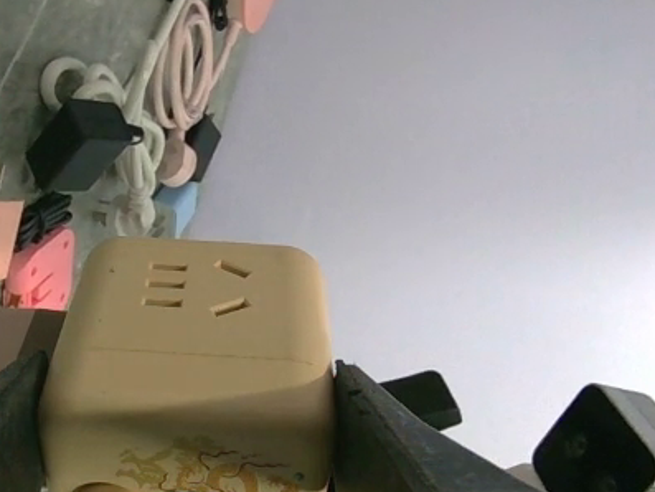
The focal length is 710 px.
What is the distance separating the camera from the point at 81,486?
0.13 meters

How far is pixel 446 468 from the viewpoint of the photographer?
0.303 feet

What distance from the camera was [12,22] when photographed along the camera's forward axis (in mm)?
329

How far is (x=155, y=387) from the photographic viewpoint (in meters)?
0.13

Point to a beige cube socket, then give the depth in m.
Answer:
[197,387], 0.129 m

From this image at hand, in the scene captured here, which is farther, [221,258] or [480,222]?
[480,222]

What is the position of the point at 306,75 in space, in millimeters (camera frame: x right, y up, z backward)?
(-26, 185, -793)

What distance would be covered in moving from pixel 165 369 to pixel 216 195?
0.69 meters

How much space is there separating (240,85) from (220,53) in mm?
156

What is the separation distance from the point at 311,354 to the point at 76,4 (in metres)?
0.32

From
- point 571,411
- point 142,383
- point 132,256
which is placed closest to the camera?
point 142,383

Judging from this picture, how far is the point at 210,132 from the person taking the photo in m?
0.61

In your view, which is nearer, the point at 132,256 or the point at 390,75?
the point at 132,256

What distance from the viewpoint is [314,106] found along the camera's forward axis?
0.79 metres

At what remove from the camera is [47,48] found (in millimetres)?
367

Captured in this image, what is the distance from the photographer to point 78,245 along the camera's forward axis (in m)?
0.48

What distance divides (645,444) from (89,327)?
0.577 feet

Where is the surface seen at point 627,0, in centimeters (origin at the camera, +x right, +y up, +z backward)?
(29.0, 23.9, -76.1)
